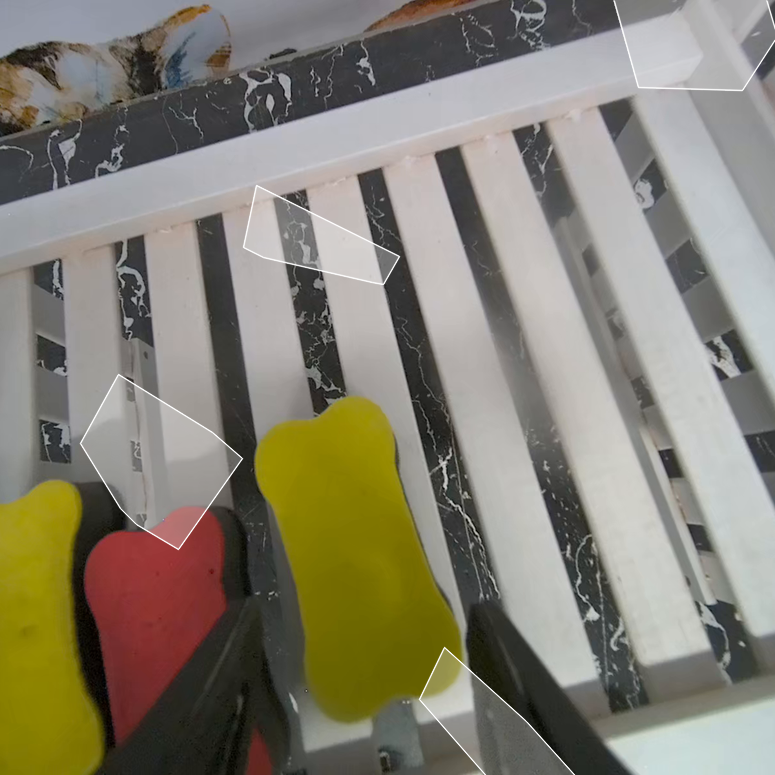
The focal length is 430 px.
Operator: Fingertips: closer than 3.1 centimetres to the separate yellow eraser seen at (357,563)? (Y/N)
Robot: Y.
